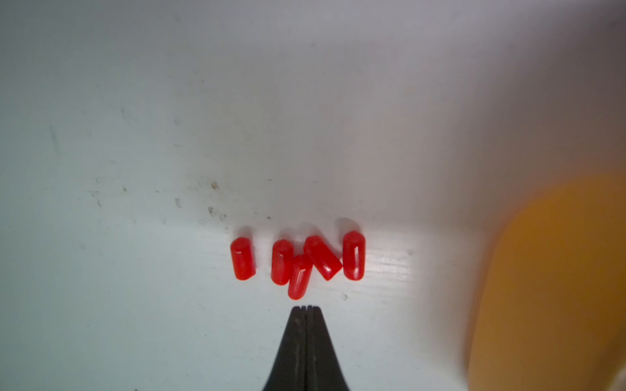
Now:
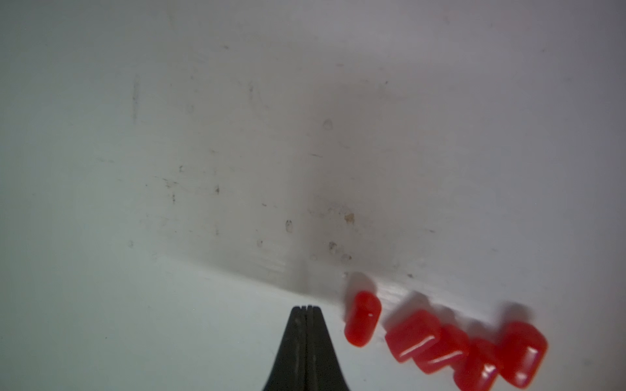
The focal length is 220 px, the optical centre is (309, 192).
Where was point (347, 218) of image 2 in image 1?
[213, 186]
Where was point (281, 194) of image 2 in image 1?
[165, 180]
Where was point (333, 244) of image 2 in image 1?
[211, 208]
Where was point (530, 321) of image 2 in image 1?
[359, 229]
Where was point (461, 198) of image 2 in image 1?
[277, 149]
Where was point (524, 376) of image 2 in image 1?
[357, 270]
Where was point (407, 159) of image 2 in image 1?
[234, 131]
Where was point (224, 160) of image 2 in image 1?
[122, 166]
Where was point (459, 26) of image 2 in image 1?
[231, 30]
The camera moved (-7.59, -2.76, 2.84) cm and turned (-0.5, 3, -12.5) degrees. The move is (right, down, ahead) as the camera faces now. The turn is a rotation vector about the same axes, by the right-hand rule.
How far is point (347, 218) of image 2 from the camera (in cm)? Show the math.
In image 1: (213, 186)
Lens distortion: small
With the camera's turn undone = (213, 186) rotated by (0.5, -3, 12.5) degrees = (203, 161)
Disparity in x = 203 − 347 = -144 px
Pixels from centre = 203 − 309 = -106 px
Depth = (focal length × move right − pixels from centre × move ahead) ÷ disparity = (220 × (-7.59) − (-106) × 2.84) ÷ (-144) = (-1669.8 − (-301.04)) ÷ (-144) = -1368.76 ÷ (-144) = 9.5 cm
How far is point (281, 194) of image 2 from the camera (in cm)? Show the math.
In image 1: (165, 180)
Lens distortion: small
With the camera's turn undone = (165, 180) rotated by (0.5, -3, 12.5) degrees = (154, 144)
Disparity in x = 154 − 281 = -127 px
Pixels from centre = 154 − 309 = -155 px
Depth = (focal length × move right − pixels from centre × move ahead) ÷ disparity = (220 × (-7.59) − (-155) × 2.84) ÷ (-127) = (-1669.8 − (-440.2)) ÷ (-127) = -1229.6 ÷ (-127) = 9.7 cm
